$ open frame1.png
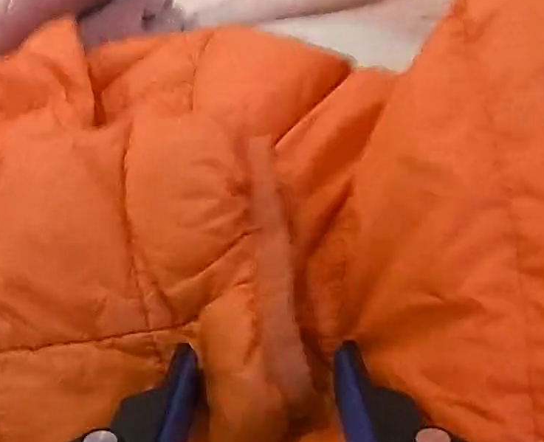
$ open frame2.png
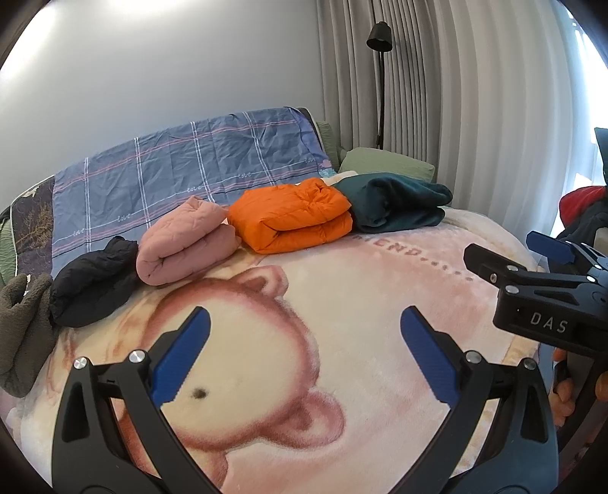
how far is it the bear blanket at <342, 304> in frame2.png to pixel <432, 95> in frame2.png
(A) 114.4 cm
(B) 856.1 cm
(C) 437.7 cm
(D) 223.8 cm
(A)
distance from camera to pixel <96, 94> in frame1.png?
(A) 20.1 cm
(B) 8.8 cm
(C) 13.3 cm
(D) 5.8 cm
(A)
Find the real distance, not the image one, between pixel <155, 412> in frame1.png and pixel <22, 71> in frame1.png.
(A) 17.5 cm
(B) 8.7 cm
(A)
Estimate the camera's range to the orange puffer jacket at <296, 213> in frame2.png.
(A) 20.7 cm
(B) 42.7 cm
(B)
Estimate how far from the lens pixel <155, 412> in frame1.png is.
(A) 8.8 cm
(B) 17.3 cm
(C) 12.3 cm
(A)
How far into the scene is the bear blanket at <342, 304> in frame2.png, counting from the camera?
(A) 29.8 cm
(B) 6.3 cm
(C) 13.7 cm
(A)
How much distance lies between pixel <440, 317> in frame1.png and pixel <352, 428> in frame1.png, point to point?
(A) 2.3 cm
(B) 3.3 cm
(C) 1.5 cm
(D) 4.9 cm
(B)
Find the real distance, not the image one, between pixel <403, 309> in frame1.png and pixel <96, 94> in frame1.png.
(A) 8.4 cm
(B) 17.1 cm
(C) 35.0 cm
(B)
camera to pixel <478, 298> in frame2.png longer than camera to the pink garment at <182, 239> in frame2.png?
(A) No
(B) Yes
(A)
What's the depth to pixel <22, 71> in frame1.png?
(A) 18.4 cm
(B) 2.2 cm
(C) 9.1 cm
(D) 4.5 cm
(A)
